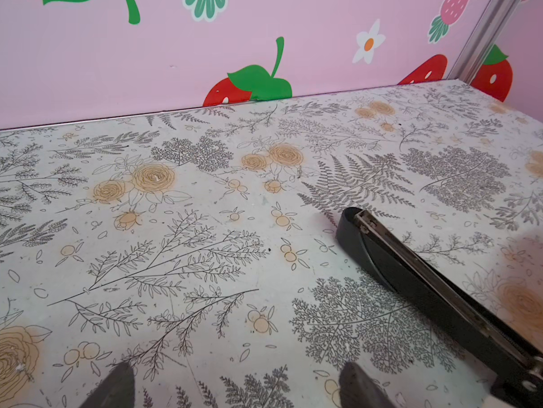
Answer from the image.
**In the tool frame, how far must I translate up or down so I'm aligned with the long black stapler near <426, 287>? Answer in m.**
0.050m down.

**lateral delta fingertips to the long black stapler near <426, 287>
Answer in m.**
0.129m to the right.

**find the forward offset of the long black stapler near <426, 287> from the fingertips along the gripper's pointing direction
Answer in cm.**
9.6cm.

